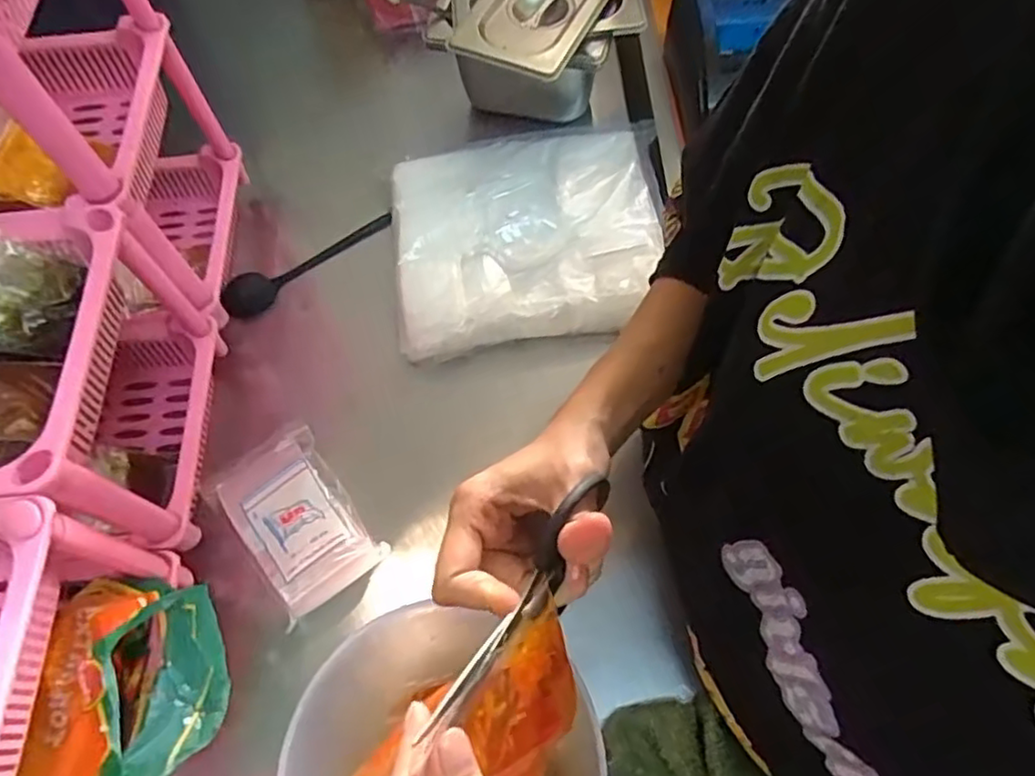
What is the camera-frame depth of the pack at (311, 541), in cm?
52.5
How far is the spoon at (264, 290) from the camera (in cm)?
65.0
